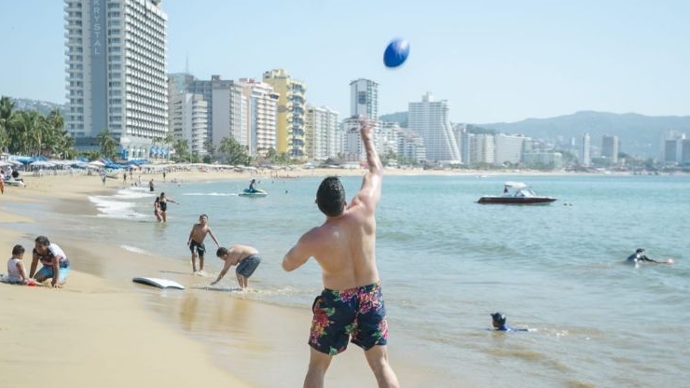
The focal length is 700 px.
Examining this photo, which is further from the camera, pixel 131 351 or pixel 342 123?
pixel 131 351

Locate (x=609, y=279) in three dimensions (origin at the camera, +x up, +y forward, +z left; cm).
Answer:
(-208, 1709, -644)

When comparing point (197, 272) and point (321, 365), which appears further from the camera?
point (197, 272)

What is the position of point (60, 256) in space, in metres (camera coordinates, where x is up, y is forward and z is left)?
(-0.96, 10.68, 4.41)

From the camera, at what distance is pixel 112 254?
1723cm

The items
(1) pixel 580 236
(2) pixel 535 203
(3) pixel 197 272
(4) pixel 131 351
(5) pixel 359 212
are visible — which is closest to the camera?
(5) pixel 359 212

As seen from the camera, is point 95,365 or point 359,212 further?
point 95,365

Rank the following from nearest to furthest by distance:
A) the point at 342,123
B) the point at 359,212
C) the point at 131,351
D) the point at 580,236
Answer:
the point at 359,212
the point at 342,123
the point at 131,351
the point at 580,236

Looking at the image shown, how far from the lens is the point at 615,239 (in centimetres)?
3012

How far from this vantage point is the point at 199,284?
13.2 meters

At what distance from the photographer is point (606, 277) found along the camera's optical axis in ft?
57.2

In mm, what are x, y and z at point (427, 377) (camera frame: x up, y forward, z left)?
(-1938, 7369, -872)

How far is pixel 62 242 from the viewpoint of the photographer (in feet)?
61.8

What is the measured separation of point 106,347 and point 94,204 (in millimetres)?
35781

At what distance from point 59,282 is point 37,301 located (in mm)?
1863

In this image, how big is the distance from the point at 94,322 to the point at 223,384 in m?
2.68

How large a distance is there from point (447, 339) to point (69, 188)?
53025 millimetres

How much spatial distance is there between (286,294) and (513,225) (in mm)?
25347

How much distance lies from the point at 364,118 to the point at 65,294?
6836 millimetres

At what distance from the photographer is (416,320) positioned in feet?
35.5

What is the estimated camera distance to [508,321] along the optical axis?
1101 centimetres

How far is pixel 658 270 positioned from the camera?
62.5 feet

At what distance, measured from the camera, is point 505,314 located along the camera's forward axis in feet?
38.0
